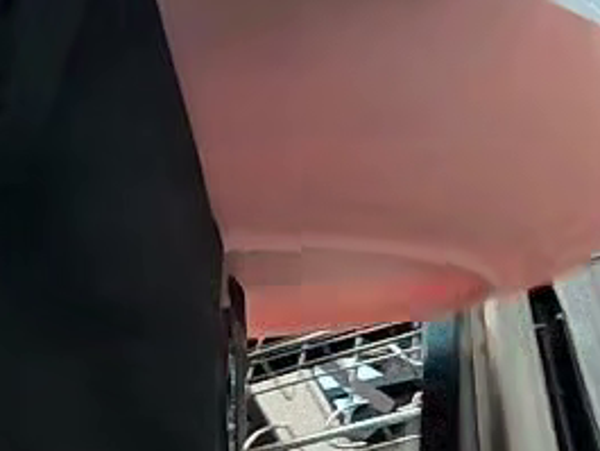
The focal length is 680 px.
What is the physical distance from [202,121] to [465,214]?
0.035 m

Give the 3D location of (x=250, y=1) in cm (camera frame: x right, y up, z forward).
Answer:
(-0.6, 2.5, 7.4)

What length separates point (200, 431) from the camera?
0.238ft

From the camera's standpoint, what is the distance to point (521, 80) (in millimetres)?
83

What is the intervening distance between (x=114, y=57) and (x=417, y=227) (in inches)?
1.76

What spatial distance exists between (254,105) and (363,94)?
0.013m

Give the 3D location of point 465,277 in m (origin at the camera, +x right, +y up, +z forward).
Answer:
(0.023, -0.007, 0.096)

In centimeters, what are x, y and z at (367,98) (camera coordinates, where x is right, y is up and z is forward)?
(0.8, 1.5, 7.8)

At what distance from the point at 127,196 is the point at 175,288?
11 mm

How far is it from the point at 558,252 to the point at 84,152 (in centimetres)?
6.7

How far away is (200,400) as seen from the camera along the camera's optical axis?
0.071m

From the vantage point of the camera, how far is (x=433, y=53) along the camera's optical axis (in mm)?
78

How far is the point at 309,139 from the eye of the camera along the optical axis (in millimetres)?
78

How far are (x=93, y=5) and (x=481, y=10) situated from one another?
46 millimetres

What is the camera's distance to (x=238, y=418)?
86 mm

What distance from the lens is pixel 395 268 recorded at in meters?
0.099

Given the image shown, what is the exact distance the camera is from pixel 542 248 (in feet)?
0.306

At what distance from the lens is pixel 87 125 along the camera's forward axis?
2.18 inches
